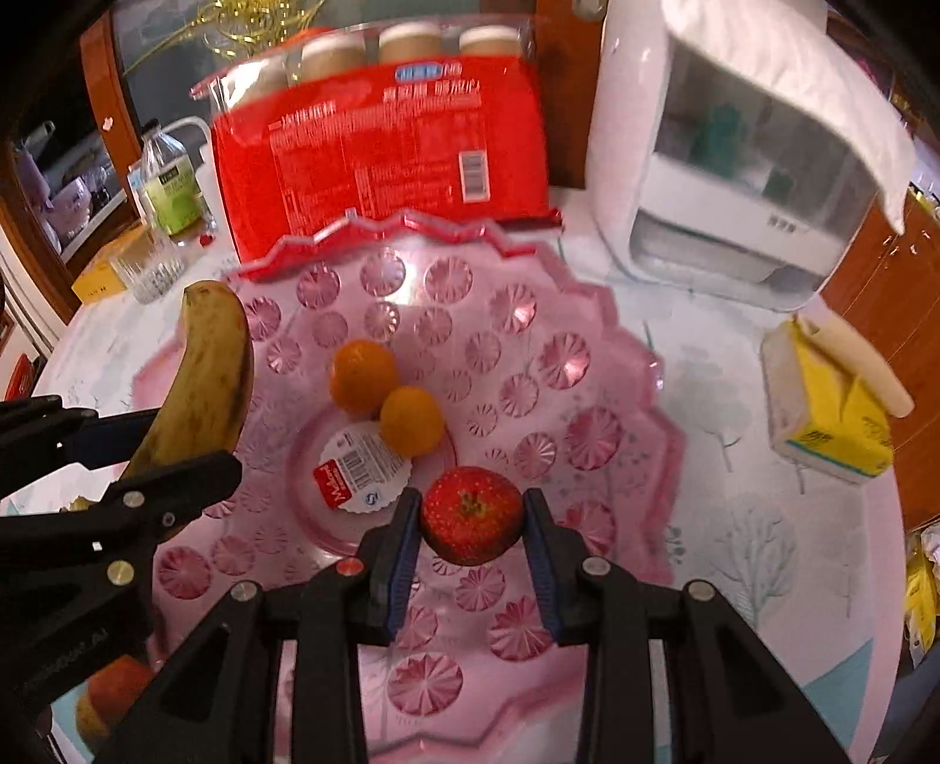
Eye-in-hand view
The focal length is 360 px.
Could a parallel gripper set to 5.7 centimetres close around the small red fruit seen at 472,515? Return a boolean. true
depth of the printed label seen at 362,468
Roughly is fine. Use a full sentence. Seen from the camera, the printed label seen at 362,468 lies at a depth of 18 centimetres.
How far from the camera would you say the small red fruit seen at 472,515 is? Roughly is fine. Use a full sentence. The small red fruit seen at 472,515 appears at a camera distance of 10 centimetres.
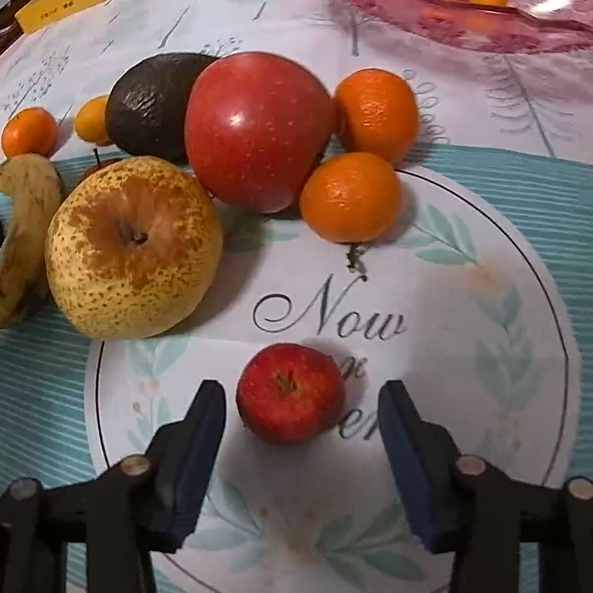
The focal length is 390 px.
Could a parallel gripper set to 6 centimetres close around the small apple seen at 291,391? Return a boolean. true
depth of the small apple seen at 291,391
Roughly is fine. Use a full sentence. Seen from the camera, the small apple seen at 291,391 lies at a depth of 11 centimetres.
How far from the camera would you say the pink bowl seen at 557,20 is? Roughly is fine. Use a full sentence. The pink bowl seen at 557,20 appears at a camera distance of 12 centimetres.
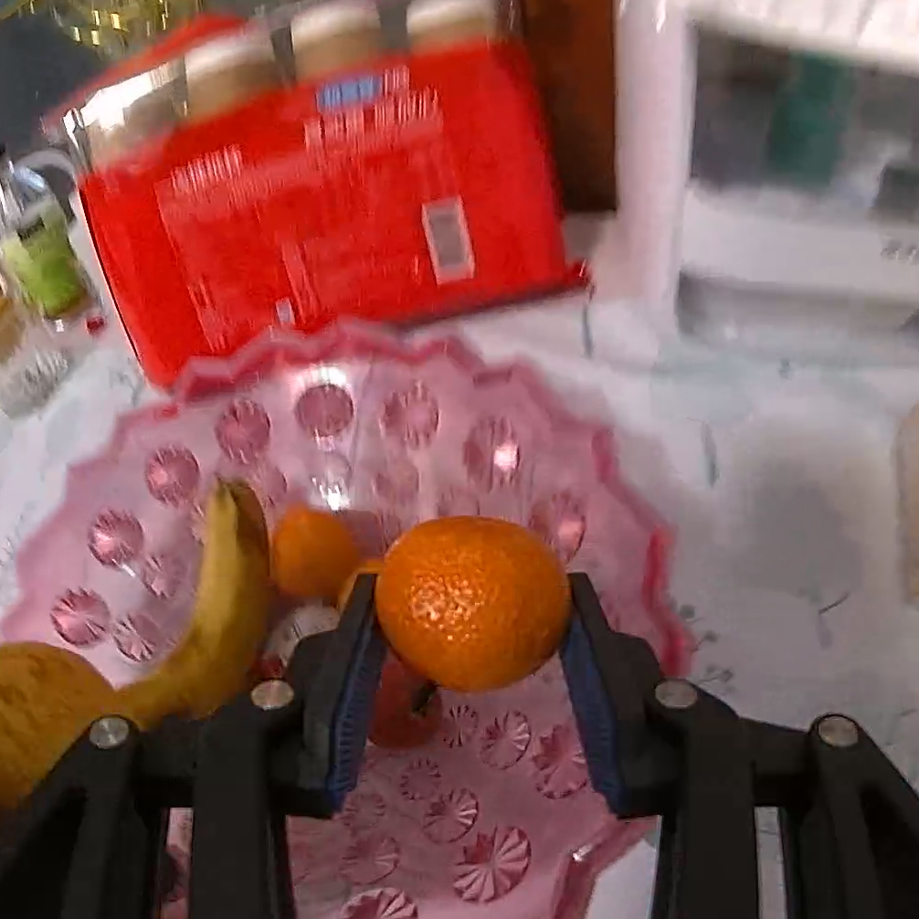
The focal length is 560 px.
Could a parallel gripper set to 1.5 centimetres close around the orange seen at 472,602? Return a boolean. false
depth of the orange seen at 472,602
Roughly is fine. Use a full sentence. Seen from the camera, the orange seen at 472,602 lies at a depth of 9 centimetres.
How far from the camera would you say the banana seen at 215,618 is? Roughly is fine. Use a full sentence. The banana seen at 215,618 appears at a camera distance of 20 centimetres.
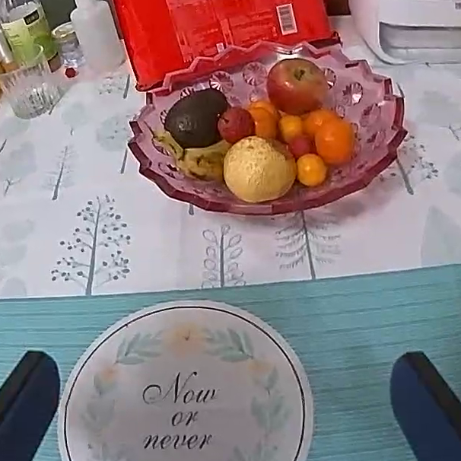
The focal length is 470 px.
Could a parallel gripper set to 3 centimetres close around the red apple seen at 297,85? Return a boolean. false
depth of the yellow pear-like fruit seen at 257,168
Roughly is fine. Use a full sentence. Seen from the camera, the yellow pear-like fruit seen at 257,168 lies at a depth of 40 centimetres.
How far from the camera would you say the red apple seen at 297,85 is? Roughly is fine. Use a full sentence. The red apple seen at 297,85 appears at a camera distance of 46 centimetres.
